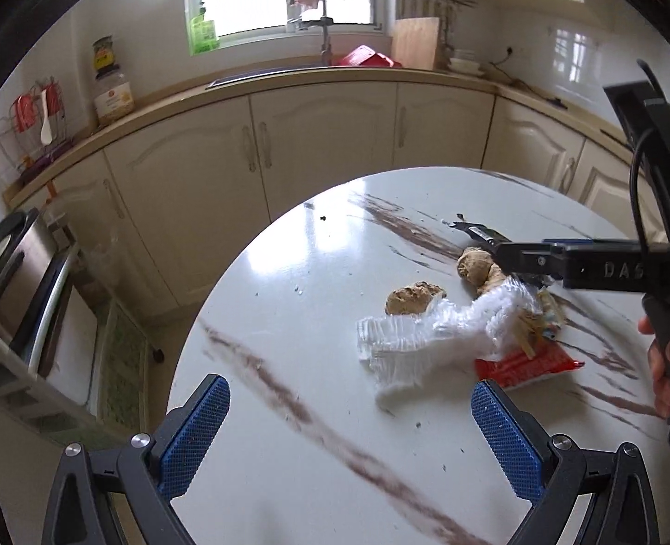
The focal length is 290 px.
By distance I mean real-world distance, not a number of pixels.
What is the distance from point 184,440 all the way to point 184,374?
0.422ft

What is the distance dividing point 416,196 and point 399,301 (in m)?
0.184

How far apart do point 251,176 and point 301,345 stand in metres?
0.772

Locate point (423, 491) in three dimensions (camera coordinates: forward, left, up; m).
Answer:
(0.123, -0.048, -0.120)

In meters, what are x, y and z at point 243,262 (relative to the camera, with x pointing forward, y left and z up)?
(0.263, 0.084, 0.010)

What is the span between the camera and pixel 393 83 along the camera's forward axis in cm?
77.0

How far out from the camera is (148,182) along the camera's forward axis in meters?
0.728

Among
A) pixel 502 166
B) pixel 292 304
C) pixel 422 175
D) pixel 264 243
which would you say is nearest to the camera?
pixel 292 304

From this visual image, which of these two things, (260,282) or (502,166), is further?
(502,166)

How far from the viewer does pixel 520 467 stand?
0.061m

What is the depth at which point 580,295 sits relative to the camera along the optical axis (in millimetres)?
212

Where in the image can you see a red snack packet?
[529,367]

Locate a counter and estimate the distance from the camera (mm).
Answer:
[287,79], 684 mm

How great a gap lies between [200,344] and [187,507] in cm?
12.0

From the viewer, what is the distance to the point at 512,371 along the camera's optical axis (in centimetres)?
15.6

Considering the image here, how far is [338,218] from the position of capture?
0.305m

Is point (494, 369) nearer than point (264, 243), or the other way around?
point (494, 369)

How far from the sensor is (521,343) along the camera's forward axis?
15.7 centimetres

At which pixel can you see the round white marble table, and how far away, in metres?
[303,298], 0.229 metres

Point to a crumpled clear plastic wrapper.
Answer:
[409, 339]

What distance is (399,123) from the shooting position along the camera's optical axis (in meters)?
0.868
